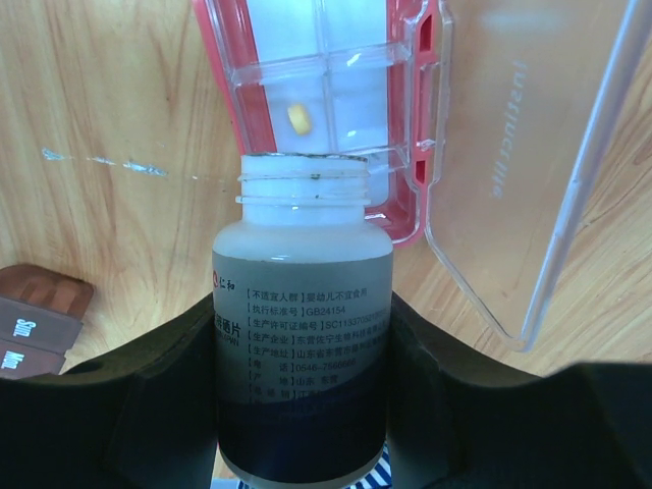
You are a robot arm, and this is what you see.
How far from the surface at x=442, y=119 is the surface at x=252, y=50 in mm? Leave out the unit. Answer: 65
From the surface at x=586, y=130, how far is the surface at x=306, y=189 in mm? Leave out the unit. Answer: 58
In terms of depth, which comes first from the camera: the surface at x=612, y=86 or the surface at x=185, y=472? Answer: surface at x=612, y=86
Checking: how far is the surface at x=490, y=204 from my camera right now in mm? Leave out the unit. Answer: 114
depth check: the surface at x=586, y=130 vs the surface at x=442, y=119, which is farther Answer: surface at x=442, y=119
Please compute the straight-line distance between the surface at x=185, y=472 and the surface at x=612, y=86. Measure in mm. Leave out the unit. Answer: 116
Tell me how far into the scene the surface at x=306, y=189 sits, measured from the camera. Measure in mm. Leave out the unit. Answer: 93
